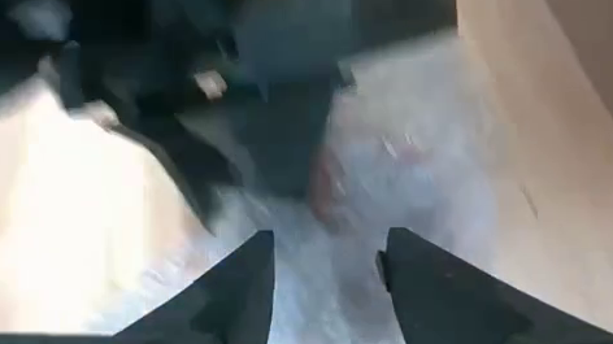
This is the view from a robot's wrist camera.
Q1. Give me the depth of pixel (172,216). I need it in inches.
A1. roughly 10.3 in

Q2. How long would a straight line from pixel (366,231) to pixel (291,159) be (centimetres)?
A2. roughly 8.7 cm

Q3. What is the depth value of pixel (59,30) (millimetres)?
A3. roughly 120 mm

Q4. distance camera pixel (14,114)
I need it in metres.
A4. roughly 0.309 m

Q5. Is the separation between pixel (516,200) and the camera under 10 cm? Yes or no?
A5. no

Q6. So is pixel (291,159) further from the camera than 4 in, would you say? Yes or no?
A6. yes

